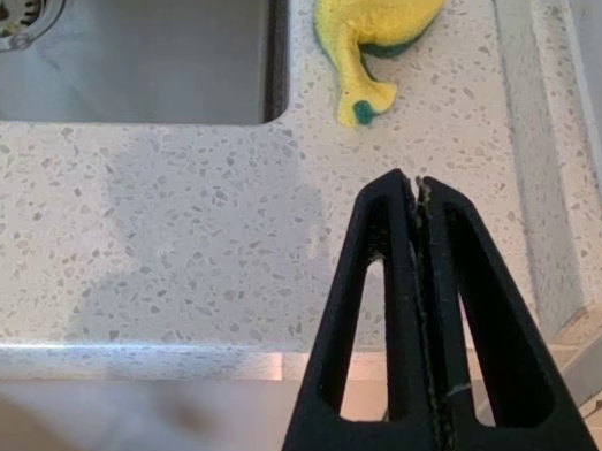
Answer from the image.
Q1. the spot at x=466, y=41 or the spot at x=130, y=114 nearer to camera
A1. the spot at x=466, y=41

Q2. Which is closer to where the photo was taken from, the sponge located at x=374, y=16 or the spot at x=242, y=75?
A2. the sponge located at x=374, y=16

Q3. What's the depth of the spot at x=113, y=215 in this frame? (in inches)
A3. 11.7 inches

